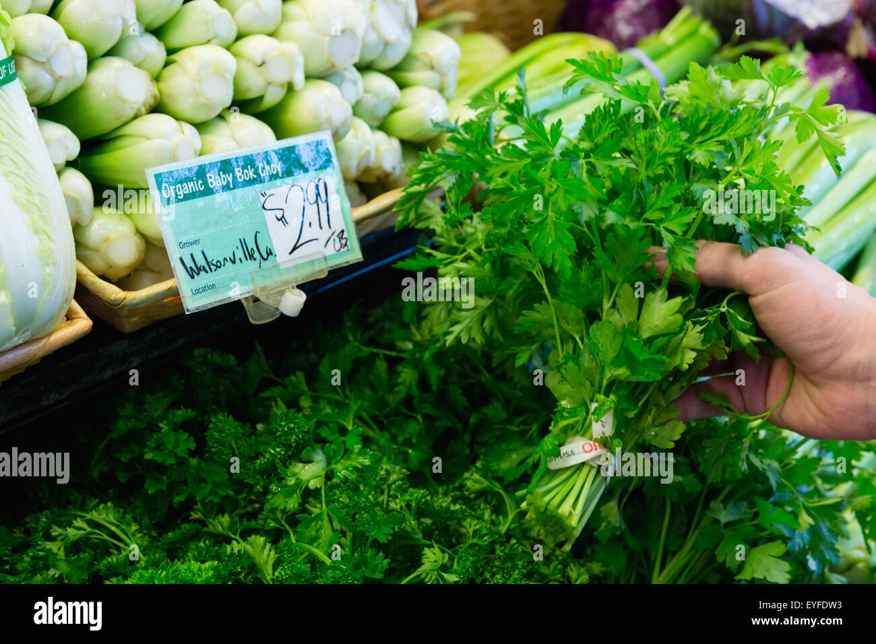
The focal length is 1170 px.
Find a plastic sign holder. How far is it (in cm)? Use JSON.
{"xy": [255, 224], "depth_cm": 82.6}
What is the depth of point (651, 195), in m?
0.759
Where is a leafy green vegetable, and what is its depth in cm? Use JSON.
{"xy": [610, 246], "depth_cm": 75.9}
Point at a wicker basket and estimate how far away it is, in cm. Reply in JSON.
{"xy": [168, 294], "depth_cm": 81.4}
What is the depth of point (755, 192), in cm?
74.8
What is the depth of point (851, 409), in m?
0.824
